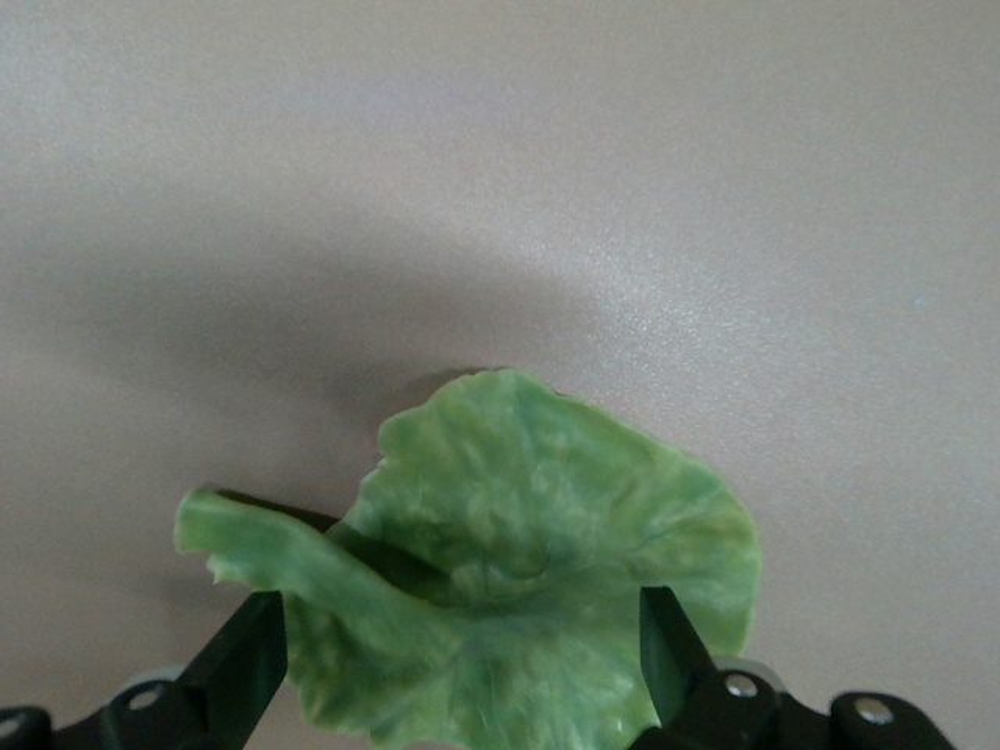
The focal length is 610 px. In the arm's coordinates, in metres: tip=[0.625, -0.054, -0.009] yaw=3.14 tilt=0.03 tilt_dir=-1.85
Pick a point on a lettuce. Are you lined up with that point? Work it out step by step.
Lettuce: pixel (463, 613)
Spot straight below the gripper: (463, 597)
Gap right in the picture ~ 0.001 m
Gap up in the picture ~ 0.001 m
Picture right, in the arm's axes = (cos(yaw), sin(yaw)) = (cos(3.14), sin(3.14)) = (-1.000, 0.002)
Picture up, in the arm's axes = (-sin(yaw), cos(yaw)) = (-0.002, -1.000)
Move = gap right * picture right + gap up * picture up = 0.001 * (-1.000, 0.002) + 0.001 * (-0.002, -1.000) = (-0.001, -0.001) m
New position = tip + move = (0.625, -0.054) + (-0.001, -0.001) = (0.624, -0.055) m
Distance to move = sqrt((-0.001)**2 + (-0.001)**2) = 0.001 m
Lined up (within 0.02 m)? 0.001 < 0.02, so yes
